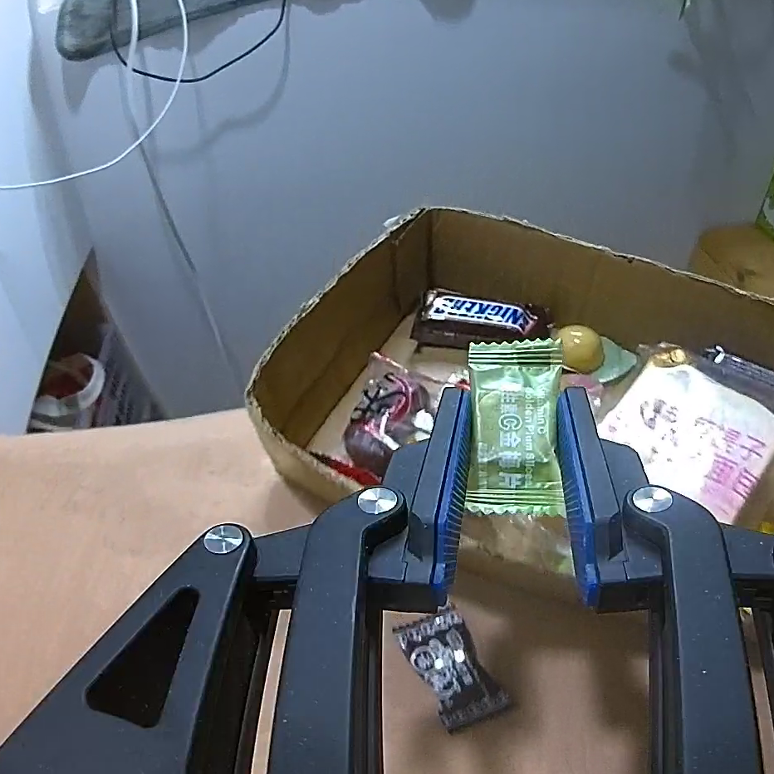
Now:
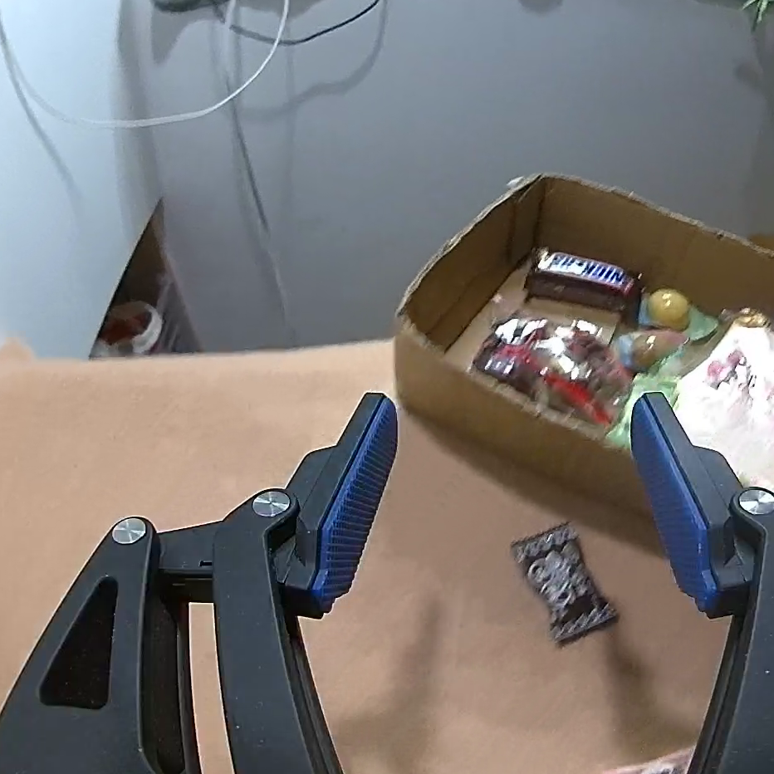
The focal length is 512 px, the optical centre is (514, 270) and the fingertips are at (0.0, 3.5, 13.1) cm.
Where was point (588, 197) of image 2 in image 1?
[477, 228]
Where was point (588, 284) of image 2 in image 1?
[482, 327]
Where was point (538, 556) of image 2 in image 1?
[421, 642]
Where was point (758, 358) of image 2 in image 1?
[681, 399]
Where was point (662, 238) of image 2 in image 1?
[564, 268]
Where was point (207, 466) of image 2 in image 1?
[110, 545]
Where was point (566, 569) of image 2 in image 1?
[451, 656]
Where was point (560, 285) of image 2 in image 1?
[449, 331]
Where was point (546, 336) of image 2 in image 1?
[428, 397]
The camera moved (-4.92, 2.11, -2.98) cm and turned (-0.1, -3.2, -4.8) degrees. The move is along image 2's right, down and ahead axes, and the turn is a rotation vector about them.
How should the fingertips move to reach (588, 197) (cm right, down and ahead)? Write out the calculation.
In image 1: (477, 228)
Lens distortion: small
Corrected for the turn = (477, 228) rotated by (0.1, 3.2, 4.8) degrees = (509, 225)
Disparity in x = 509 - 588 = -79 px
Pixels from centre = 509 - 514 = -5 px
Depth = (focal length · move right - pixels from centre · move ahead) / disparity = (512 · (-4.92) - (-5) · (-2.98)) / (-79) = (-2519.04 - 14.9) / (-79) = -2533.94 / (-79) = 32.1 cm
Right of the camera ≈ 4.7 cm
Down from the camera ≈ -4.7 cm
Offset = (right, down, depth) - fingertips = (4.7, -4.7, 32.1) - (0.0, 3.5, 13.1) = (4.7, -8.2, 19.0) cm
Between the fingers? no
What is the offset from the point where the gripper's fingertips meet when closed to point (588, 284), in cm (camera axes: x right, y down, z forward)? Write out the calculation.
In image 1: (482, 327)
Lens distortion: small
Corrected for the turn = (482, 327) rotated by (0.1, 3.2, 4.8) degrees = (506, 324)
Disparity in x = 506 - 588 = -82 px
Pixels from centre = 506 - 514 = -8 px
Depth = (focal length · move right - pixels from centre · move ahead) / disparity = (512 · (-4.92) - (-8) · (-2.98)) / (-82) = (-2519.04 - 23.84) / (-82) = -2542.88 / (-82) = 31.0 cm
Right of the camera = (x - centre x) · depth / focal length = (588 - 514) · 31.0 / 512 = 4.5 cm
Down from the camera = (y - centre y) · depth / focal length = (284 - 270) · 31.0 / 512 = 0.8 cm
Offset = (right, down, depth) - fingertips = (4.5, 0.8, 31.0) - (0.0, 3.5, 13.1) = (4.5, -2.7, 17.9) cm
Between the fingers? no
